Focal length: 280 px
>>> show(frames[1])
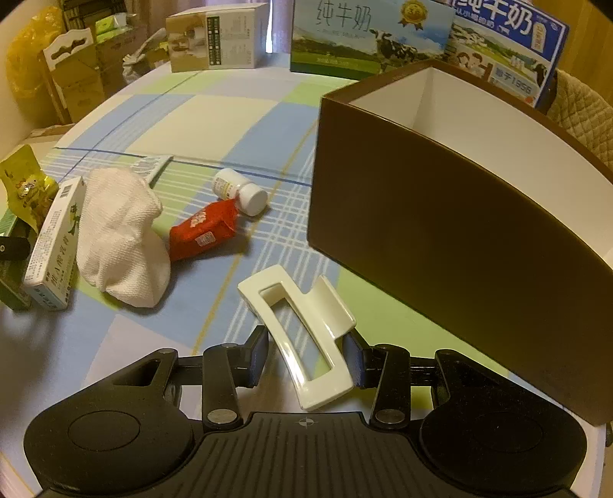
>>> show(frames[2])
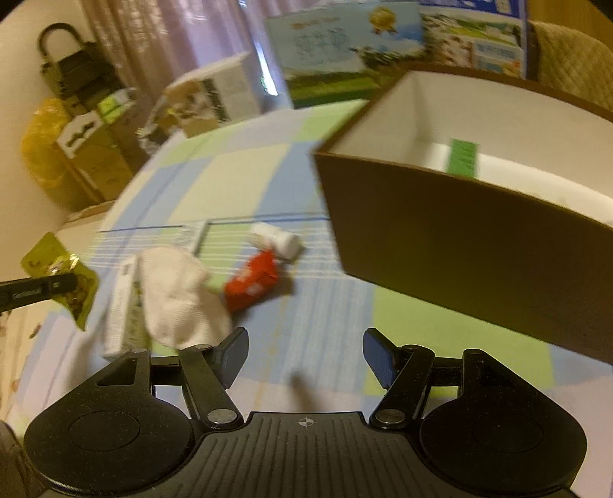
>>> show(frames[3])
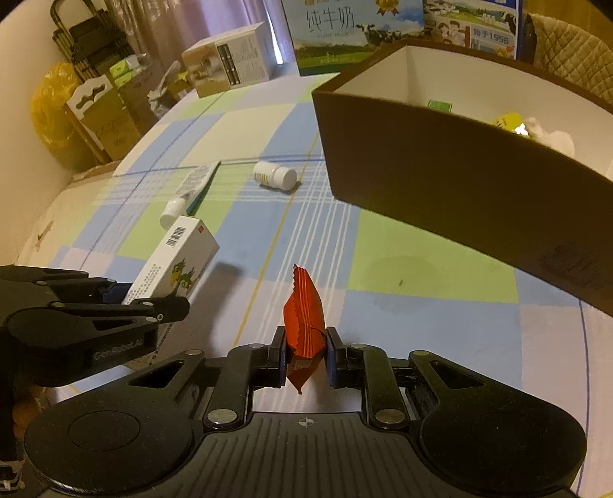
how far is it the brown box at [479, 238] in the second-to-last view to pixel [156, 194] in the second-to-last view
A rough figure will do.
roughly 48 cm
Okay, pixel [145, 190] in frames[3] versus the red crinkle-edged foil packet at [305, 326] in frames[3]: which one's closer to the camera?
the red crinkle-edged foil packet at [305, 326] in frames[3]
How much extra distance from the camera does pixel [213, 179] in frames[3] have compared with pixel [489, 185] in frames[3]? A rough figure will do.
roughly 20 cm
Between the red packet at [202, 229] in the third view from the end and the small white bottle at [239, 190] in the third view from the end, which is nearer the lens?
the red packet
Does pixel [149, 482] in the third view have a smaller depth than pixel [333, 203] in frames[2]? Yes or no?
yes
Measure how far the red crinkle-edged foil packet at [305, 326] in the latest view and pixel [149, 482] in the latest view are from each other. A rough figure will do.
roughly 9 cm
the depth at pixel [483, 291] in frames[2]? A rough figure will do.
roughly 17 cm
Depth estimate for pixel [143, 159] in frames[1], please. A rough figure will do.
roughly 28 cm
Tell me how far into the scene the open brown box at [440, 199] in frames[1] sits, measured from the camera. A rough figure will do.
roughly 13 cm
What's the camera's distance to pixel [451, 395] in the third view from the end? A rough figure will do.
roughly 6 cm
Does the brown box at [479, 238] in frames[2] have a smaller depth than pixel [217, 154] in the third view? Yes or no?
yes
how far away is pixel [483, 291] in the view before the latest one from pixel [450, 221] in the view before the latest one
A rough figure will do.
roughly 6 cm
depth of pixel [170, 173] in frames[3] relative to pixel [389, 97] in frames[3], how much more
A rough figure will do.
roughly 9 cm
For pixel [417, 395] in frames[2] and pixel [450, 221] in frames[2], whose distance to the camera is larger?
pixel [450, 221] in frames[2]
